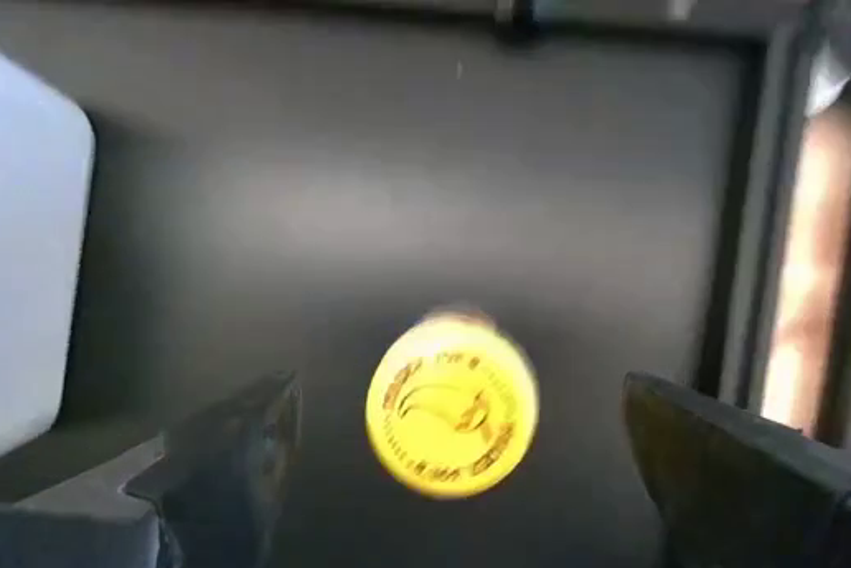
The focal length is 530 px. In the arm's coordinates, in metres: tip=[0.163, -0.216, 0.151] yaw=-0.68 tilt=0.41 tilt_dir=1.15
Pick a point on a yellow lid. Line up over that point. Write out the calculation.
Yellow lid: at (454, 407)
Where the gripper would land: (466, 371)
Error right in the picture ≈ -0.003 m
Error up in the picture ≈ -0.009 m
Picture right, in the arm's axes = (cos(yaw), sin(yaw)) = (cos(-0.68), sin(-0.68)) = (0.778, -0.629)
Picture up, in the arm's axes = (-sin(yaw), cos(yaw)) = (0.629, 0.778)
Move = error right × picture right + error up × picture up = -0.003 × (0.778, -0.629) + (-0.009) × (0.629, 0.778) = (-0.008, -0.005) m
Goal = tip + move = (0.163, -0.216) + (-0.008, -0.005) = (0.155, -0.221) m
Distance to move = √((-0.008)² + (-0.005)²) = 0.009 m
Already lined up (within 0.02 m)? 0.009 < 0.02, so yes
